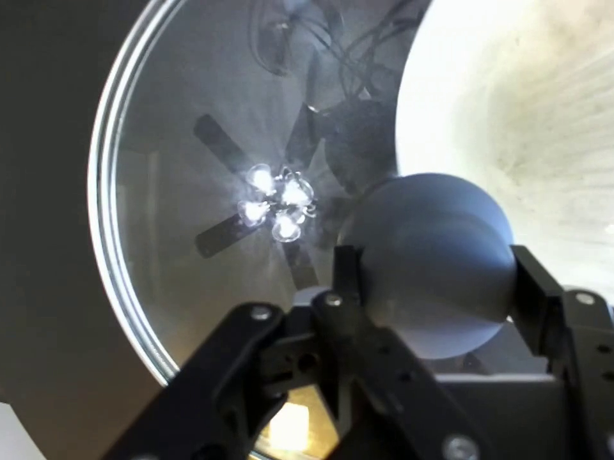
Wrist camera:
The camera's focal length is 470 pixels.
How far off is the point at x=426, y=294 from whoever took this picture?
14.5 cm.
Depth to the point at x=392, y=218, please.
I'd estimate 15.4 cm.
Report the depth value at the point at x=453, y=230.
Roughly 14.6 cm from the viewpoint.
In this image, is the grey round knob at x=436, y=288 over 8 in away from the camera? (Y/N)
N
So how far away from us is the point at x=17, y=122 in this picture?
Estimated at 40.5 cm.
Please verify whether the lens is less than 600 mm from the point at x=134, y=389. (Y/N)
Y
